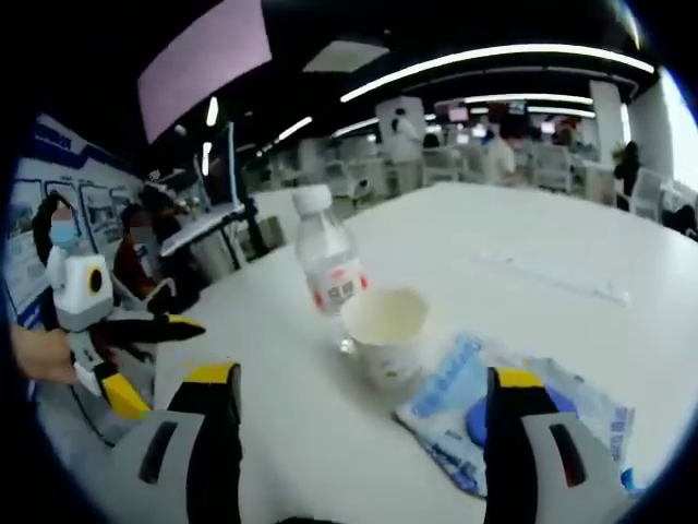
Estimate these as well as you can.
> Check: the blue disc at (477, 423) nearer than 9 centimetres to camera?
No
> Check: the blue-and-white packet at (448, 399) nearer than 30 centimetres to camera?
Yes
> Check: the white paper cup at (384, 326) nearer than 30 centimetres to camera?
Yes
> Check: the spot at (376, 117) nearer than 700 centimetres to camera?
Yes
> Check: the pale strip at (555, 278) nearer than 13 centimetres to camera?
No
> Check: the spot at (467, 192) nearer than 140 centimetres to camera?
Yes
